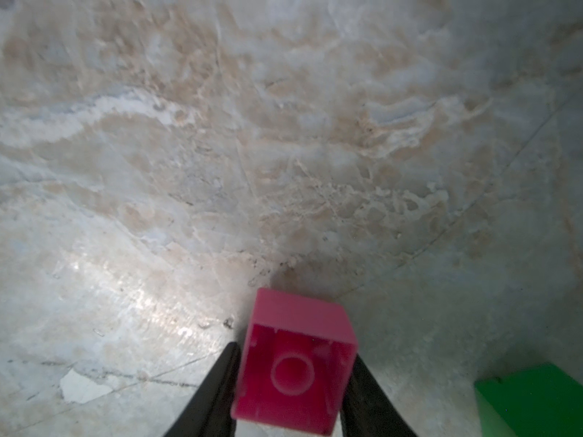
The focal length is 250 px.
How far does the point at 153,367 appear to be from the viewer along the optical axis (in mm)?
99

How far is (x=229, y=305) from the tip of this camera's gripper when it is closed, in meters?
0.03

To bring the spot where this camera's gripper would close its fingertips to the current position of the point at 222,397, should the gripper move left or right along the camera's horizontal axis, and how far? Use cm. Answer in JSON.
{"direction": "left", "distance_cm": 1.8}

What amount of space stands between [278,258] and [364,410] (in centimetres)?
5.0

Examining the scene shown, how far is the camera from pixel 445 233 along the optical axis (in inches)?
3.75

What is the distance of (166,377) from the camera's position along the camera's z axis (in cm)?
10.1

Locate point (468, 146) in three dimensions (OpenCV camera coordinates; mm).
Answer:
(63, -24, 90)

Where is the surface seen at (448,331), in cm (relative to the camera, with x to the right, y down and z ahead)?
(6.4, 4.3, 10.3)

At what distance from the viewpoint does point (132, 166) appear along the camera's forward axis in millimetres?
85

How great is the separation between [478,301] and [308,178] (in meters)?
0.08

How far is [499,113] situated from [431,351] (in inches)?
3.50

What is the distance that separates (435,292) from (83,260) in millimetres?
135

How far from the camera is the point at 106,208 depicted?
8.7 cm

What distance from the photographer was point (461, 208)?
0.09 meters

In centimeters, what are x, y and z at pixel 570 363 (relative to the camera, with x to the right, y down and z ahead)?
(11.6, 5.6, 10.6)

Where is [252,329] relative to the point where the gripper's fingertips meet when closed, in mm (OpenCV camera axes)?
(-9, -19, -22)

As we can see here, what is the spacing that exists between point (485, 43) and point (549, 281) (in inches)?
3.48

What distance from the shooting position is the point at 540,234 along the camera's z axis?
9.7cm

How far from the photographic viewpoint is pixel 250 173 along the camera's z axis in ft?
0.29

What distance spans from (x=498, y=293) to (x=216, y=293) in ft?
0.36

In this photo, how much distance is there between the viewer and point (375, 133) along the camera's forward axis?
0.288 ft

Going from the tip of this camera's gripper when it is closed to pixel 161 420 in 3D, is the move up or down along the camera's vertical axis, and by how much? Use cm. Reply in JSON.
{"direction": "down", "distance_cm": 3.0}
